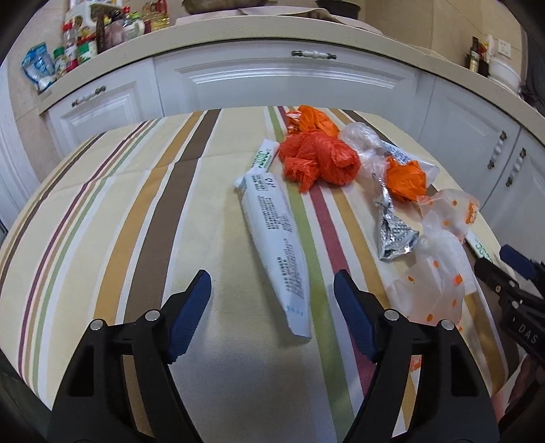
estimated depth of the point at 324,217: 169 millimeters
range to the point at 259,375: 90 millimeters
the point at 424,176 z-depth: 156 millimeters
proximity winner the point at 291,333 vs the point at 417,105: the point at 291,333
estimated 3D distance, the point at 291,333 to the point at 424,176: 176 millimeters
